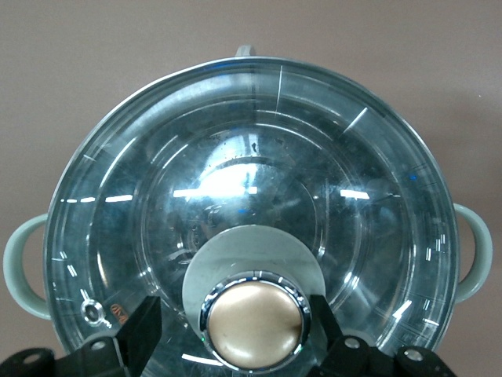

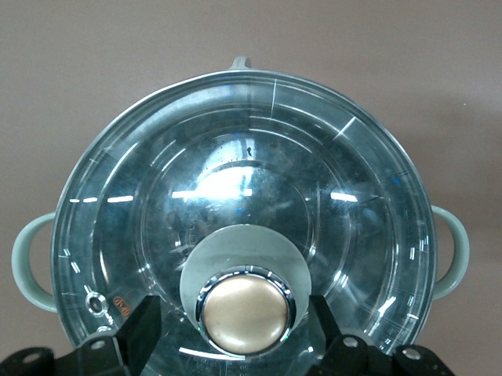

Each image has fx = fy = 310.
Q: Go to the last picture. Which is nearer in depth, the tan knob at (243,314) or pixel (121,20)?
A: The nearer one is the tan knob at (243,314).
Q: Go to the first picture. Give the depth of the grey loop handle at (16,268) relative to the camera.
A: It's 7.6 inches away.
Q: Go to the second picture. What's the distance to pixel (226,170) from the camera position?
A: 8.0 inches or so.
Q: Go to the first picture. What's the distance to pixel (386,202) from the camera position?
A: Approximately 7.3 inches.
